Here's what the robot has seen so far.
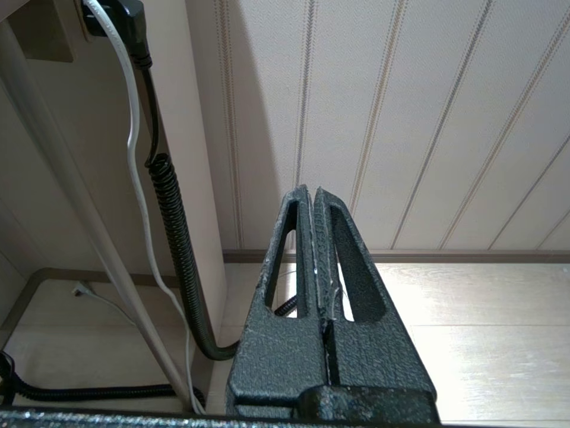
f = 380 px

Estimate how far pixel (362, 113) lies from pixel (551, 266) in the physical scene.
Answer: Around 70.0 centimetres
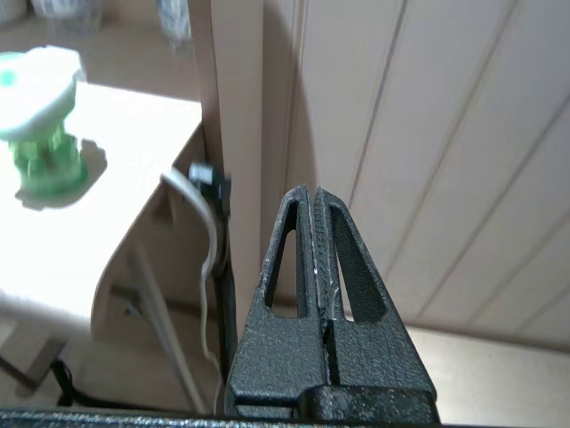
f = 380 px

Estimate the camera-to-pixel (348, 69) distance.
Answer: Around 50.3 centimetres
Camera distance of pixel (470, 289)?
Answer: Around 81.0 centimetres
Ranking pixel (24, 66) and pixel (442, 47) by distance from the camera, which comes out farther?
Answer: Pixel (442, 47)
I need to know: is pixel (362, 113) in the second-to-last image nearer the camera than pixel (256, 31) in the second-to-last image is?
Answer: No
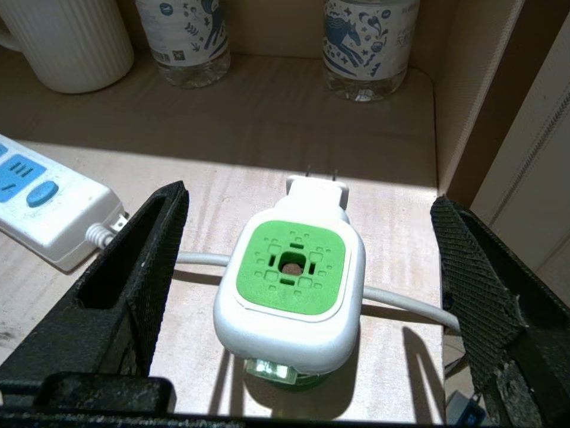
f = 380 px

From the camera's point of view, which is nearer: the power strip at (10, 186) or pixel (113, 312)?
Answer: Pixel (113, 312)
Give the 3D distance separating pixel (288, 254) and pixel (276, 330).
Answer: Around 2.7 centimetres
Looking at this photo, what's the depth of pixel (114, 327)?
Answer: Around 6.9 centimetres
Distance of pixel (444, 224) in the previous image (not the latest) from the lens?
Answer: Around 67.7 centimetres
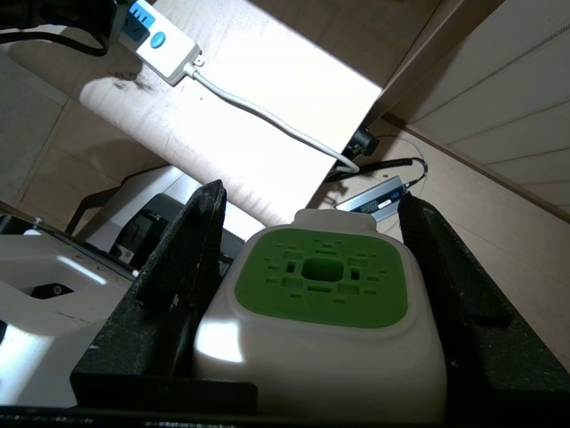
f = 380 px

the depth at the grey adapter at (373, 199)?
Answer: Around 114.1 centimetres
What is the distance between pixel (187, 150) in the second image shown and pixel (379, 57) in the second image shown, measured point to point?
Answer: Around 29.2 centimetres
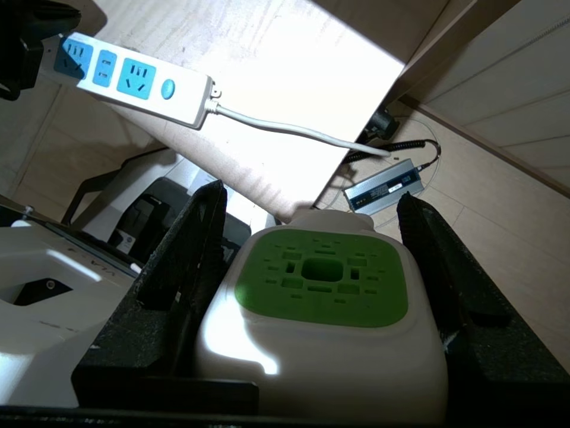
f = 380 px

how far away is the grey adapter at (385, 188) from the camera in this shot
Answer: Around 110.2 centimetres
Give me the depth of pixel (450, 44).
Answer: Around 28.1 centimetres
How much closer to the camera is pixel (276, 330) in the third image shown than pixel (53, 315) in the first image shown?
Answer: 74.3 centimetres
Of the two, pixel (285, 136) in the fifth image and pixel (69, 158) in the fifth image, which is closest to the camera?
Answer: Pixel (285, 136) in the fifth image
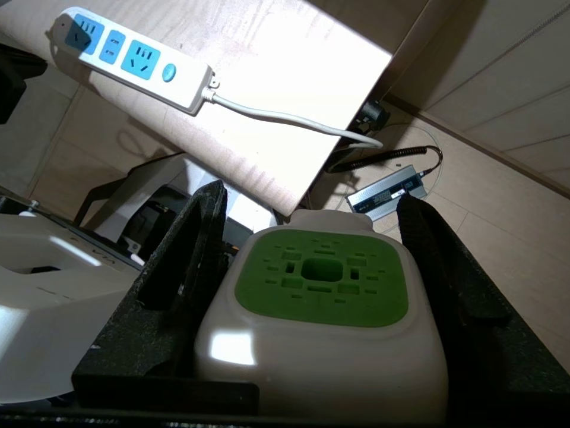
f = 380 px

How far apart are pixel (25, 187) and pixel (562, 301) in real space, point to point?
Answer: Around 161.7 centimetres
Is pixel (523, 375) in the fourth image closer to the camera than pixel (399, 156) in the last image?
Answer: Yes
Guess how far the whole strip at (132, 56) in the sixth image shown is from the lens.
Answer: Around 39.6 centimetres
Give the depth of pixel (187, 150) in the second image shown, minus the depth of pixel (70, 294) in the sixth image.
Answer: 5.3 centimetres
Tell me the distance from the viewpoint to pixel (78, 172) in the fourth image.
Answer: Around 113.7 centimetres
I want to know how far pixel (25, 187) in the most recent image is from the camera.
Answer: Around 114.7 centimetres
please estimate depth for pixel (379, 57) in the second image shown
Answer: Around 48.4 centimetres
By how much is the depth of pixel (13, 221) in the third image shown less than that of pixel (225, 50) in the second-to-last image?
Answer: 17.9 centimetres
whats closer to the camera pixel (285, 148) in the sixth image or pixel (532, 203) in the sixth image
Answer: Pixel (285, 148) in the sixth image
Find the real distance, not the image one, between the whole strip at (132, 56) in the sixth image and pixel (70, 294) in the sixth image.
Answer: Around 25.3 centimetres
